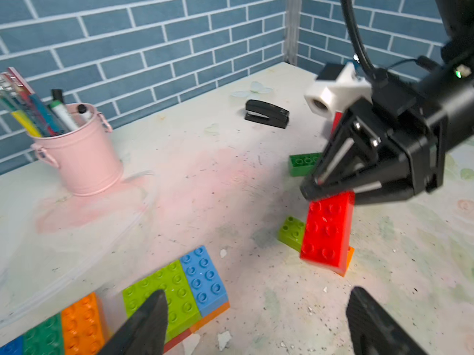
An instruction says 'move ___ from the orange brick at pixel (82, 326) to reach the green brick at pixel (303, 162)' in the camera's view. Which word would make it wrong, left or right? left
Leave the rightmost of the two items and take the other. Which one gets taken, the green brick at pixel (303, 162) or the orange brick at pixel (82, 326)? the orange brick
If the photo is trimmed a little at a time from the bottom, which of the green brick at pixel (303, 162) or the orange brick at pixel (82, 326) gets cut off first? the orange brick
If the two objects were slid sideways until they lined up along the camera's line of sight, which would be blocked from view, the green brick at pixel (303, 162) or the orange brick at pixel (82, 326)? the green brick
Picture a shutter sliding up over the image from the bottom. Which gets covered first: the green brick at pixel (303, 162) or the orange brick at pixel (82, 326)? the orange brick
